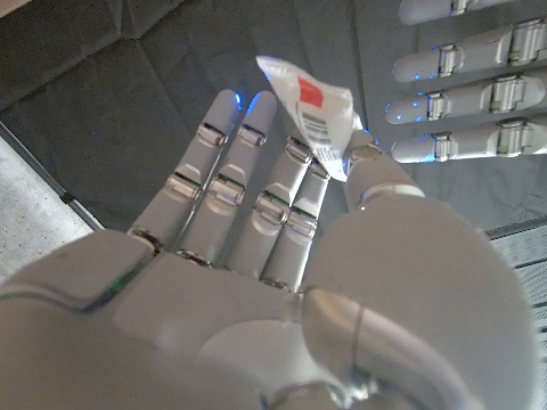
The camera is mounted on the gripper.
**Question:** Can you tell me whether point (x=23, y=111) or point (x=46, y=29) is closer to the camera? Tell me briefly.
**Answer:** Point (x=46, y=29) is nearer.

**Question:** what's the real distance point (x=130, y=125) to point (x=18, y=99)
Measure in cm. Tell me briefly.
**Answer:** 23.1 centimetres or so.

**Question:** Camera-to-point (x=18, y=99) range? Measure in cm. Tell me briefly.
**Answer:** 50.9 centimetres, roughly.

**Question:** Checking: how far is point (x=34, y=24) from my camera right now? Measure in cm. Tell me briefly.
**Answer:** Looks like 44.7 centimetres.

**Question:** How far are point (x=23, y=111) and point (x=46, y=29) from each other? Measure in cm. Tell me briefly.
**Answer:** approx 18.3 centimetres

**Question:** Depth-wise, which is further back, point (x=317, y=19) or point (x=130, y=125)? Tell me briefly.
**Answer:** Farther: point (x=130, y=125)

